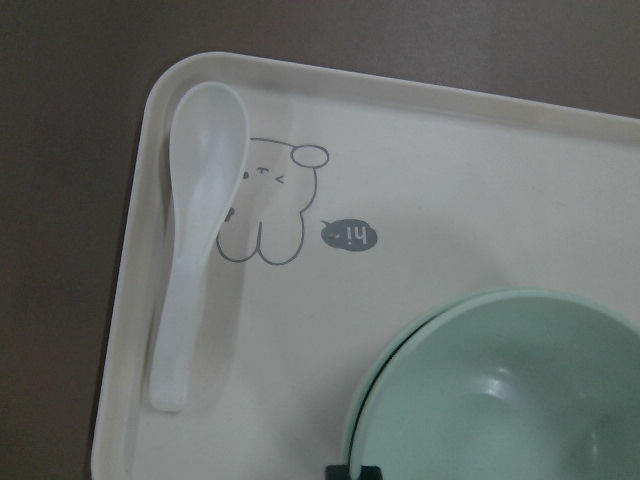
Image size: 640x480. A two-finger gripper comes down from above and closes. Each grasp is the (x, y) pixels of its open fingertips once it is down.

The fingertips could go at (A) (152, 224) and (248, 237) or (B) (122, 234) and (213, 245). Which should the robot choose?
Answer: A

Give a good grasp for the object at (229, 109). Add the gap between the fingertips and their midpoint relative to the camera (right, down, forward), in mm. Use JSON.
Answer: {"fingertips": [[150, 240], [239, 255]], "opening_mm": 42, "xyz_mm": [-59, 2, 219]}

